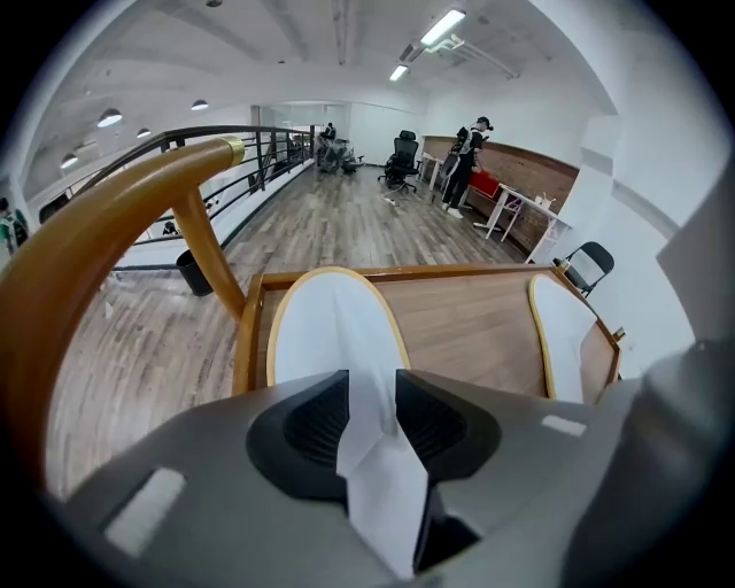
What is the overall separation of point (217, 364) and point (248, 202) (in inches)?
79.44

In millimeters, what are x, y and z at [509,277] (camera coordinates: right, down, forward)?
(246, -19, 258)

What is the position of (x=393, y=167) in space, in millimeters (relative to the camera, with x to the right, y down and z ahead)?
(469, -2461, 3076)

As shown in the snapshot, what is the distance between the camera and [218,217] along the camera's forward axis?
1.46 metres

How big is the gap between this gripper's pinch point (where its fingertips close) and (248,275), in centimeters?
129.3

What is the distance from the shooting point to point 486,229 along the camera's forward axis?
244.1cm

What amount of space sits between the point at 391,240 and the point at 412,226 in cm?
52.6

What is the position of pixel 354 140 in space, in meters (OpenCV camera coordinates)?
(-0.492, -4.584, 4.395)

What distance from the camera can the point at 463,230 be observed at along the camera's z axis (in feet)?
7.27

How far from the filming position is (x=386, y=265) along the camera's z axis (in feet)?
4.38

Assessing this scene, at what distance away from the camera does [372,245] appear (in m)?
1.53

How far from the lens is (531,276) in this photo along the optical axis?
0.893 ft

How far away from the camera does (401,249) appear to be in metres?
1.55

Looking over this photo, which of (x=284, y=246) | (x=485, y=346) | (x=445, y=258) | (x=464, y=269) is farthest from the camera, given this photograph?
(x=445, y=258)

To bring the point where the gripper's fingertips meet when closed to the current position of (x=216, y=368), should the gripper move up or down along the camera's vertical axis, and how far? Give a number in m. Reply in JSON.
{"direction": "down", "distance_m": 0.330}

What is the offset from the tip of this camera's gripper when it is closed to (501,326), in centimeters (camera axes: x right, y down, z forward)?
(15.5, -0.5, 7.3)

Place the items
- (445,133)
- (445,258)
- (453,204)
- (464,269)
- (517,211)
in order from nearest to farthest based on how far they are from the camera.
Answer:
(464,269) < (445,258) < (517,211) < (453,204) < (445,133)

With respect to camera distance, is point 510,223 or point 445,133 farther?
point 445,133

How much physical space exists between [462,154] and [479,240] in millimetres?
1342

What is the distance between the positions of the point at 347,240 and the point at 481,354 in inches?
58.88

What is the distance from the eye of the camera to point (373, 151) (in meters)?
4.68

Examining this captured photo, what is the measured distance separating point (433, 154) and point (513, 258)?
4163 millimetres

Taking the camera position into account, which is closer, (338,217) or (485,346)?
(485,346)

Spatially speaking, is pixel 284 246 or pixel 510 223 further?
pixel 510 223

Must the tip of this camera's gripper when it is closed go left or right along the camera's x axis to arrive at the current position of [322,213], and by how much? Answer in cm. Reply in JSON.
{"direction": "left", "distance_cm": 57.3}

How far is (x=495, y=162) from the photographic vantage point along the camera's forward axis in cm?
230.7

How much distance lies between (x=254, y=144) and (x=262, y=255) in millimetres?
1691
